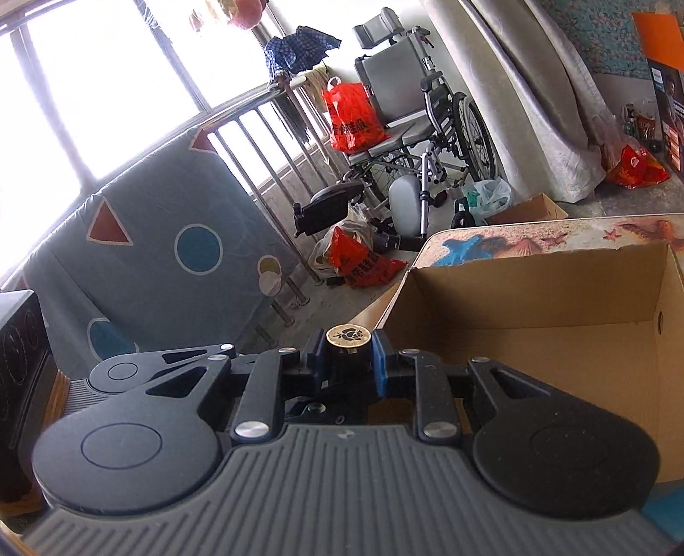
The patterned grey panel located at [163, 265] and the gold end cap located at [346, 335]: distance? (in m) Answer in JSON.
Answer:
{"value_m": 1.298}
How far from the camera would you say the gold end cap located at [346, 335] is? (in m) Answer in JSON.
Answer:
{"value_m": 0.125}
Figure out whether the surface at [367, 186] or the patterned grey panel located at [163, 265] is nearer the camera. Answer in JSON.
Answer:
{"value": "patterned grey panel located at [163, 265]"}
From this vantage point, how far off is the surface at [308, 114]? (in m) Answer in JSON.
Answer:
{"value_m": 1.902}
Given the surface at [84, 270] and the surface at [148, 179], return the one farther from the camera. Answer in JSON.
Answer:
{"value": "surface at [148, 179]"}
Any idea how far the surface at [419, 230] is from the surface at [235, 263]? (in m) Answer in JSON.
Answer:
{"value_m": 0.845}
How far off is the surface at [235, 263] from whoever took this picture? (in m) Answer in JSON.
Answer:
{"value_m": 1.438}
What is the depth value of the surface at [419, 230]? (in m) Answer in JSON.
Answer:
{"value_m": 1.139}
